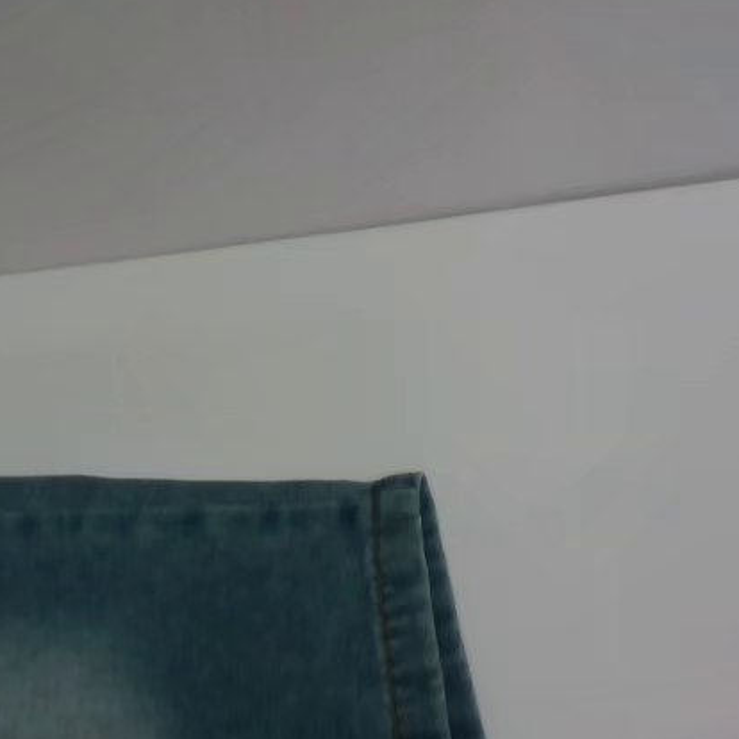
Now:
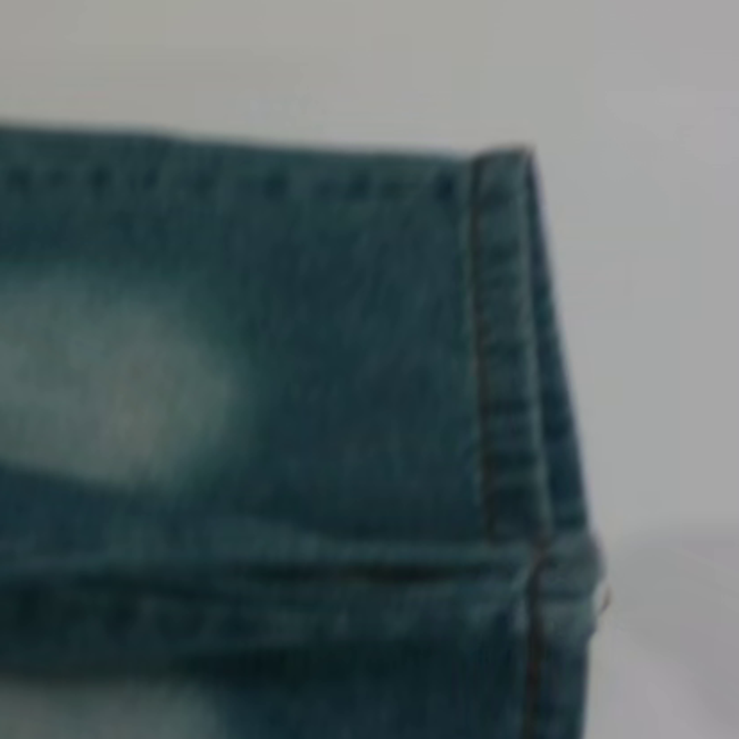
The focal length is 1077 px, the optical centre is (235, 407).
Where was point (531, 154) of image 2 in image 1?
[424, 480]
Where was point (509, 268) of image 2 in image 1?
[413, 594]
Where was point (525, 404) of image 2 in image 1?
[437, 737]
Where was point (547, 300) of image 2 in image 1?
[450, 625]
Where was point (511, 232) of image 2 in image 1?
[412, 558]
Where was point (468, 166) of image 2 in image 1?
[368, 493]
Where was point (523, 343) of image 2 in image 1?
[431, 672]
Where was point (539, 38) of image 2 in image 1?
[426, 368]
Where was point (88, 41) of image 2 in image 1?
[17, 392]
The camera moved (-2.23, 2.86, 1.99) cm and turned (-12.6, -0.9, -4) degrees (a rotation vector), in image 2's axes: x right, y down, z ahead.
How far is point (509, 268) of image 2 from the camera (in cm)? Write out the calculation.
In image 1: (413, 594)
Lens distortion: small
Without the rotation = (413, 594) rotated by (12.6, 0.9, 4) degrees = (423, 368)
Shift in y = 368 - 268 = 100 px
Pixels from centre = 368 - 407 = -39 px
Depth = (focal length * move down - pixels from centre * move ahead) / shift = (1077 * 2.86 - (-39) * 1.99) / 100 = (3080.22 - (-77.61)) / 100 = 3157.83 / 100 = 31.6 cm
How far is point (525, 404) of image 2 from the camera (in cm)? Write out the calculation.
In image 1: (437, 737)
Lens distortion: small
Without the rotation = (437, 737) rotated by (12.6, 0.9, 4) degrees = (431, 504)
Shift in y = 504 - 404 = 100 px
Pixels from centre = 504 - 407 = 97 px
Depth = (focal length * move down - pixels from centre * move ahead) / shift = (1077 * 2.86 - 97 * 1.99) / 100 = (3080.22 - 193.03) / 100 = 2887.19 / 100 = 28.9 cm
